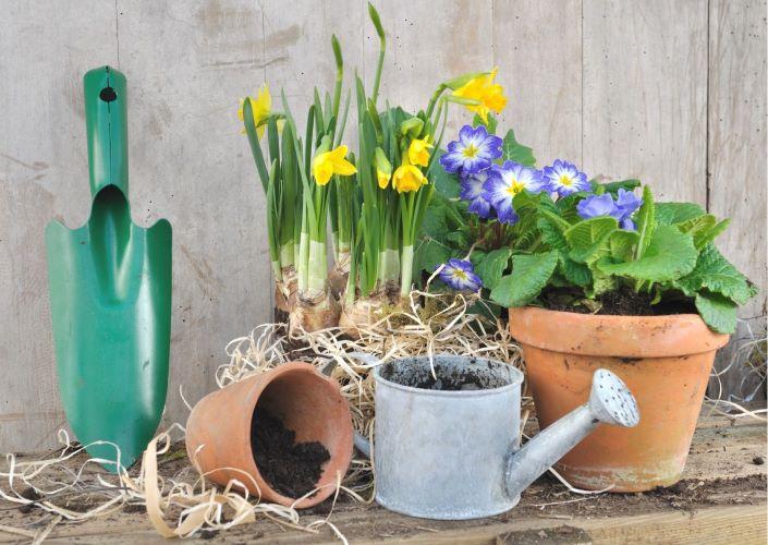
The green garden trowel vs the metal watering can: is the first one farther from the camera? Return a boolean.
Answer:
True
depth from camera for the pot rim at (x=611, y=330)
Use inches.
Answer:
About 30.7in.
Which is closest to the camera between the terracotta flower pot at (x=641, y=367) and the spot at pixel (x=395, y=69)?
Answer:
The terracotta flower pot at (x=641, y=367).
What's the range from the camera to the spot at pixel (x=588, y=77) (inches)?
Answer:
About 42.9in.
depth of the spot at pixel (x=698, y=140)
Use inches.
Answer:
About 44.0in.
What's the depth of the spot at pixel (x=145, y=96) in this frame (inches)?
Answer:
About 39.5in.
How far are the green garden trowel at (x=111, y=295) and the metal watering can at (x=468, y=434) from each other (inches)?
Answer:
About 11.7in.
